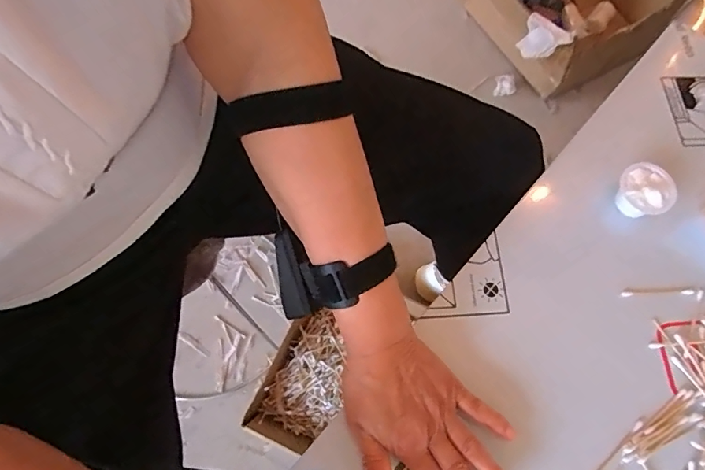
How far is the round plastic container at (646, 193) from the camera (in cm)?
44.0
